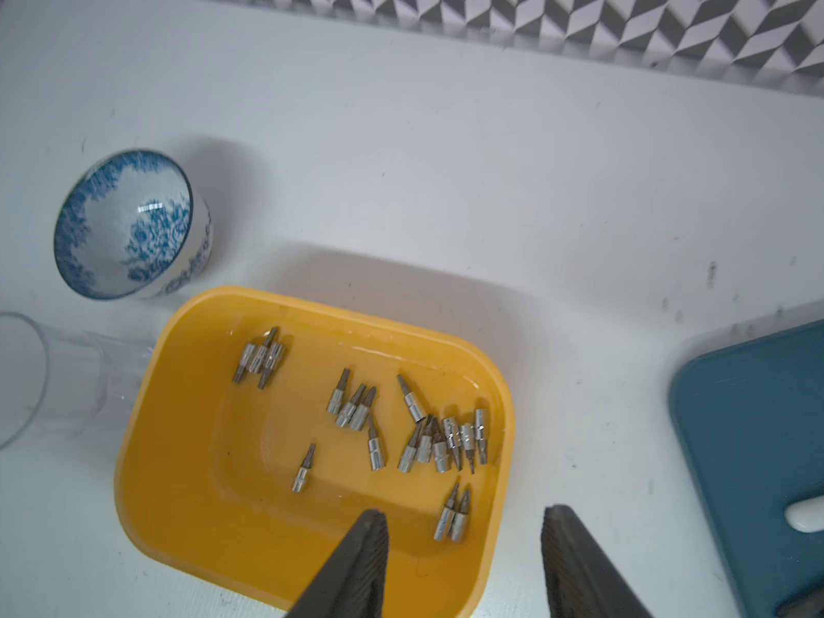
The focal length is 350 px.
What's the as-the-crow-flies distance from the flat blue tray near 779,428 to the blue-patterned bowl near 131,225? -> 537 millimetres
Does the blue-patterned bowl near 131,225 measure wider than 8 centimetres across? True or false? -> true
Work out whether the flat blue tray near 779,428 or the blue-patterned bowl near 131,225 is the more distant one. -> the blue-patterned bowl
